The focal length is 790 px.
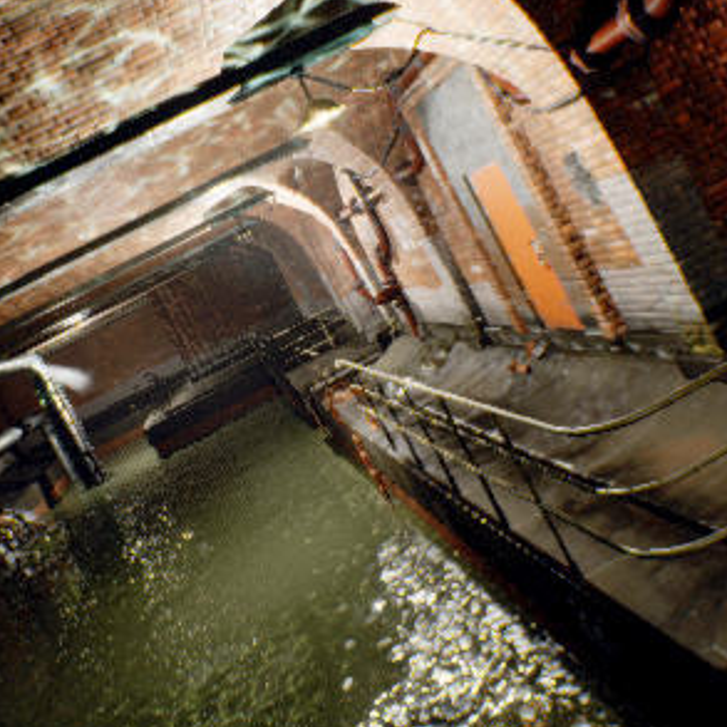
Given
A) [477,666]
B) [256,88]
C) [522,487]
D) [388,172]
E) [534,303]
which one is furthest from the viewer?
[477,666]

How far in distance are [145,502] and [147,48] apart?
3529cm

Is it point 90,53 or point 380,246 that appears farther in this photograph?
point 380,246

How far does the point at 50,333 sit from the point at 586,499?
21.4m

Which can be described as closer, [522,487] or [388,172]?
[522,487]

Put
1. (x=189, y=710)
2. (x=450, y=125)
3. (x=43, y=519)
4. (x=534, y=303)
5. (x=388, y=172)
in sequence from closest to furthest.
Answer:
(x=450, y=125) → (x=534, y=303) → (x=388, y=172) → (x=189, y=710) → (x=43, y=519)

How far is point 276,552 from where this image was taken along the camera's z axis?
2625 centimetres

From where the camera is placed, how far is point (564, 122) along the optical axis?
6794 mm

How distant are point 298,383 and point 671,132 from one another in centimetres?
1498

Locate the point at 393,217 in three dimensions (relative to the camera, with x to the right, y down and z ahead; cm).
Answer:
(45, -255, 1352)

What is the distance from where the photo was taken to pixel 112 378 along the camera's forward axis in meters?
39.5

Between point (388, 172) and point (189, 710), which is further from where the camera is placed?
point (189, 710)

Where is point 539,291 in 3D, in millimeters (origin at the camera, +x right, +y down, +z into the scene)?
(1995, -899, 9622)

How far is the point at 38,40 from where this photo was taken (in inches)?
173

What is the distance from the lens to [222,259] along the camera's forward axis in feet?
100

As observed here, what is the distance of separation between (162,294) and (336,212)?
15680mm

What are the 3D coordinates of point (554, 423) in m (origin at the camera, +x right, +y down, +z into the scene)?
(1.89, 0.55, 8.60)

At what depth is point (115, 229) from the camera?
10.7 m

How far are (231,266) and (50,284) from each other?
16379 millimetres

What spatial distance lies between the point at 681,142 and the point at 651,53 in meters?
0.78

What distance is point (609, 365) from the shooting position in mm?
8544

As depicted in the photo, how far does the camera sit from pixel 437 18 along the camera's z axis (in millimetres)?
6457

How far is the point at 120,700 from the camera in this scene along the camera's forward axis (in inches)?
813
